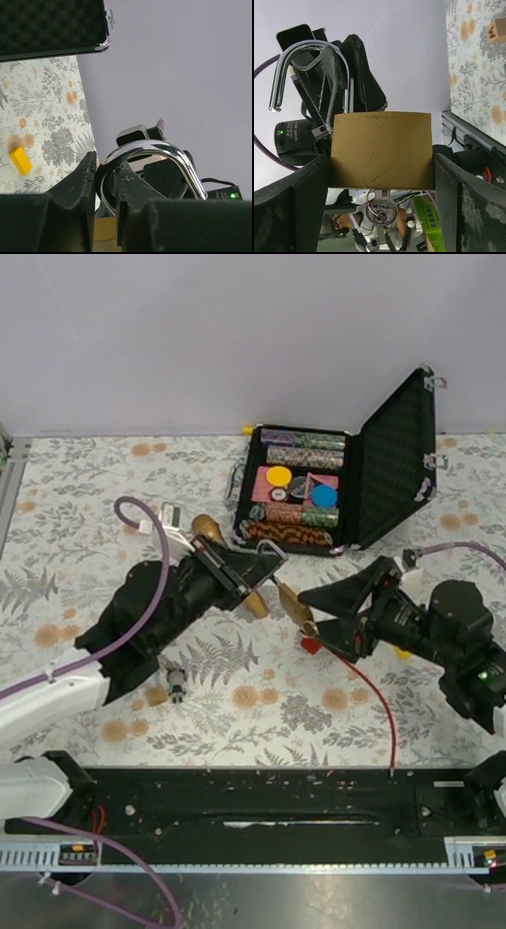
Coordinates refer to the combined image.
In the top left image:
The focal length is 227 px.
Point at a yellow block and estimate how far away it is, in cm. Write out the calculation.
Position in the image: (20, 160)
Edges: (14, 148), (28, 173)
Span in pixels = √((28 − 14)² + (173 − 148)²) = 29 px
Actual span ≈ 5.6 cm
Distance = focal length × actual span / span in pixels = 227 × 5.6 / 29 = 43.8 cm
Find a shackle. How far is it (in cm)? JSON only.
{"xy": [178, 157], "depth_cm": 13.7}
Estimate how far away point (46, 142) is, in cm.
52.5
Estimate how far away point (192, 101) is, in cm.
70.2
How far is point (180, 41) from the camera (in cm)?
70.2
